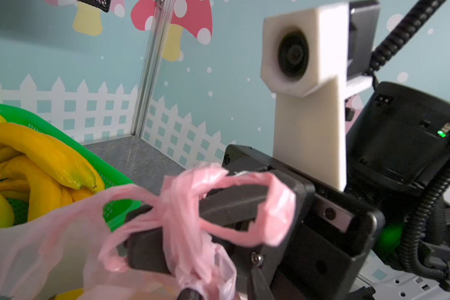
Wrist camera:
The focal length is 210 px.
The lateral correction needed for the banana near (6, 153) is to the left.
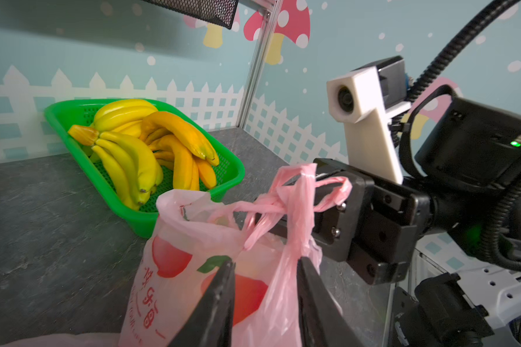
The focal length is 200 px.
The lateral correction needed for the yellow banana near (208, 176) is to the left.
